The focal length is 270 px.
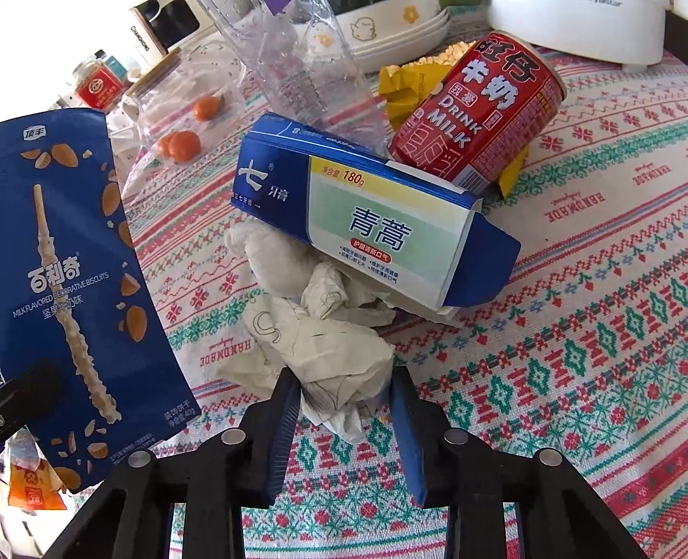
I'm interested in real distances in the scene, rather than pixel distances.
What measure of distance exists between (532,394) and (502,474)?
0.172 feet

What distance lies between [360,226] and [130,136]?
0.583 meters

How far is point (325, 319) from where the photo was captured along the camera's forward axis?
4.80 inches

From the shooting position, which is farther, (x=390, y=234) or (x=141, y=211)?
(x=141, y=211)

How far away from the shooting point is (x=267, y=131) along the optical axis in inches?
5.05

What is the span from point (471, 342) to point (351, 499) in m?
0.083

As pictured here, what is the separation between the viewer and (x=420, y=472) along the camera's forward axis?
6.6 cm

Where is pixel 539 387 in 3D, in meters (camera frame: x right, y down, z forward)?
(0.077, 0.039, 0.100)

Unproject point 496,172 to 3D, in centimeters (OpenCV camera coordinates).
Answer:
(6.8, -5.2, 12.0)

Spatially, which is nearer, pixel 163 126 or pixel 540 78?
pixel 540 78

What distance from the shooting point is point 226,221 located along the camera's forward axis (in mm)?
228

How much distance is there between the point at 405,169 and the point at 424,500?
0.098 m

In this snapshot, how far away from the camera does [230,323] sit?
6.98 inches

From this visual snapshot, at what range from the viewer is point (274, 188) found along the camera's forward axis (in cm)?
13.0

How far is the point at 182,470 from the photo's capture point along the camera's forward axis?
6.3 cm

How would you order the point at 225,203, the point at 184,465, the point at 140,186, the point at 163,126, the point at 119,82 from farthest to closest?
the point at 119,82 > the point at 140,186 > the point at 163,126 > the point at 225,203 > the point at 184,465

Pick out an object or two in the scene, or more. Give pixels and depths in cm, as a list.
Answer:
- white tissue wad (274,262): 14.5 cm
- red milk can (481,116): 10.2 cm
- yellow wrapper (400,81): 15.1 cm
- blue toothpaste box (387,228): 10.3 cm
- crumpled paper (327,339): 11.1 cm

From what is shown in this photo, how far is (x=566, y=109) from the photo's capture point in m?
0.150
